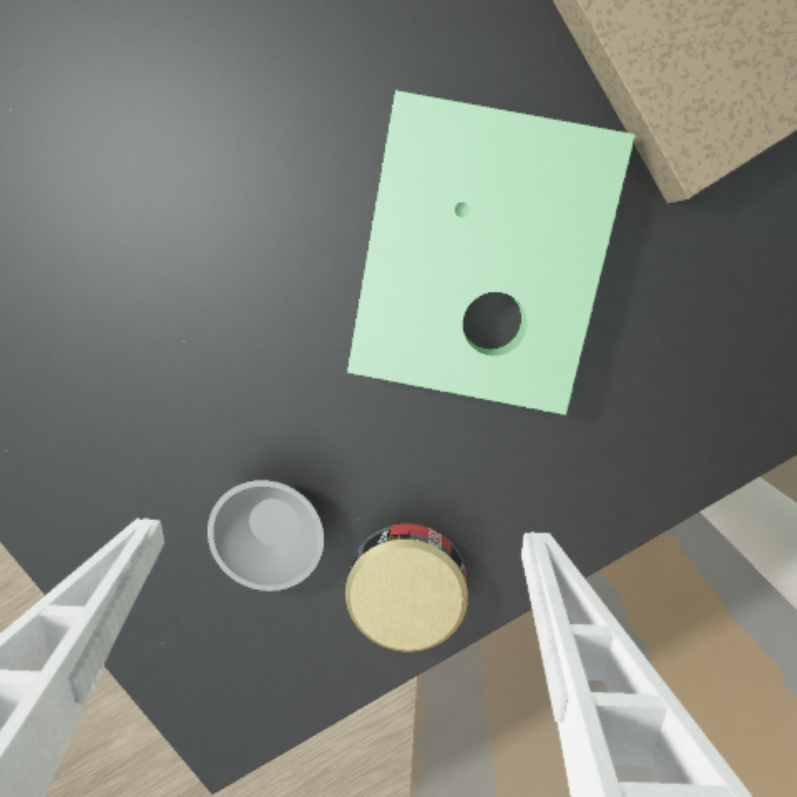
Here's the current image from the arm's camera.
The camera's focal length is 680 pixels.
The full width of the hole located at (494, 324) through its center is 0.040 metres.
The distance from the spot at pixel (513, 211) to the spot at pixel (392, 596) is 0.266 metres.
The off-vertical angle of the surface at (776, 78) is 90 degrees.
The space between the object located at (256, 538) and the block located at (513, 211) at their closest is 0.089 metres.
